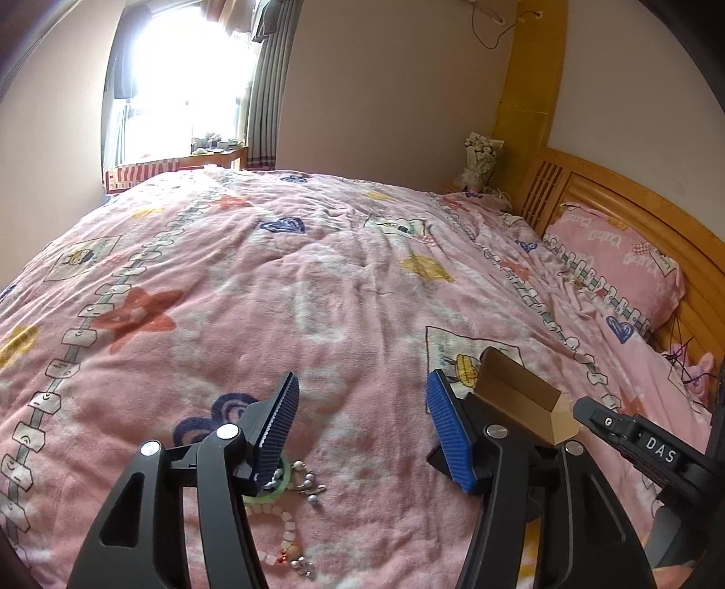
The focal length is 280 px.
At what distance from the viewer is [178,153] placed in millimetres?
1528

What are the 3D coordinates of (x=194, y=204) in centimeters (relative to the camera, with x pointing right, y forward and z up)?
(-50.8, 69.4, 32.8)

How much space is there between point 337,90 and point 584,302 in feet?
5.837

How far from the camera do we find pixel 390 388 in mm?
327

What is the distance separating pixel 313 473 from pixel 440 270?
0.518m

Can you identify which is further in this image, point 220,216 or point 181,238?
point 220,216

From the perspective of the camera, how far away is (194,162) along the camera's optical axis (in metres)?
1.465

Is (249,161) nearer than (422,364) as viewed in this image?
No

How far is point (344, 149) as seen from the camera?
1619mm

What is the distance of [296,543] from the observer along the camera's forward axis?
0.596 feet

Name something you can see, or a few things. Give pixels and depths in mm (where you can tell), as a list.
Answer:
- green bangle [275, 493]
- pink bedspread [317, 290]: 474 mm
- pink pillow [621, 258]
- pale bead bracelet [288, 535]
- wooden headboard [634, 204]
- window [181, 90]

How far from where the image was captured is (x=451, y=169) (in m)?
1.710

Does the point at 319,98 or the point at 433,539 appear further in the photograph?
the point at 319,98

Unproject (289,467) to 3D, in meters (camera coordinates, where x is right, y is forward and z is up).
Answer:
(-0.070, 0.239, -0.154)

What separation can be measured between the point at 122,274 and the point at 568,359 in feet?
2.978

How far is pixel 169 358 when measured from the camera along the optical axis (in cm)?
29.1

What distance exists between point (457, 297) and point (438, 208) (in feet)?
2.286

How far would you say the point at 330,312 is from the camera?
0.433 metres
